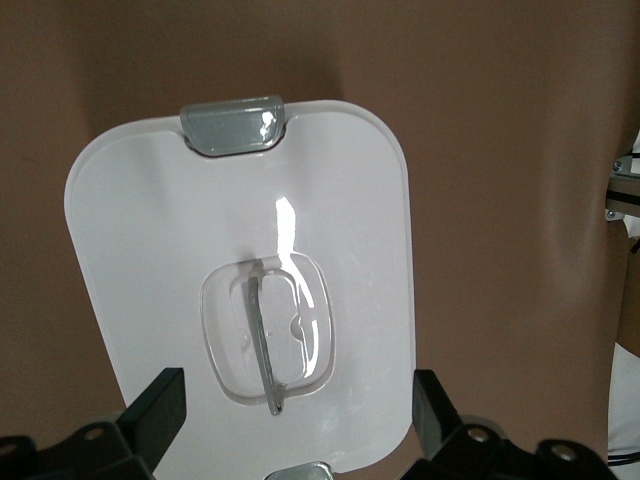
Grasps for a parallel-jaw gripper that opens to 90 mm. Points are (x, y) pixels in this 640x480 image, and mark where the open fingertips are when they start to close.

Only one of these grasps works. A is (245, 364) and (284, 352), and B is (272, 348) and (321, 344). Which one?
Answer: A

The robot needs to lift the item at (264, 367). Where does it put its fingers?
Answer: [[243, 355], [283, 347]]

